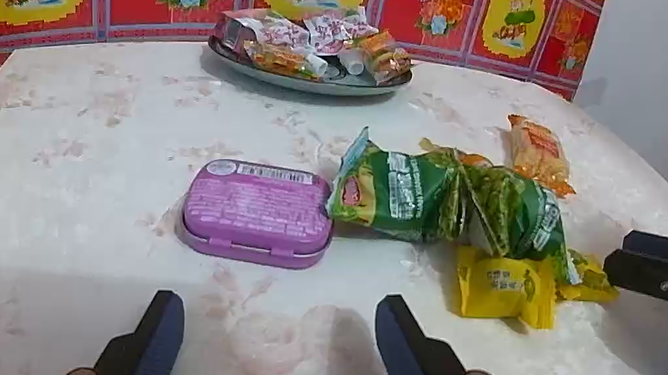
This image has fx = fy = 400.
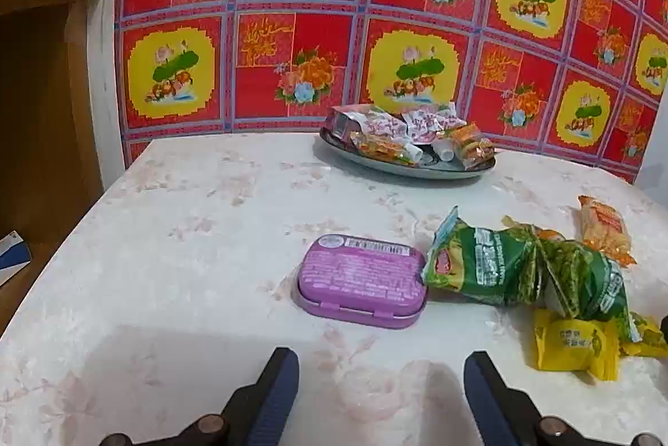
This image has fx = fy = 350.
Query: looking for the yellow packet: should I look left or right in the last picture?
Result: right
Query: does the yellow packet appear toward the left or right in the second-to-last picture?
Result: right
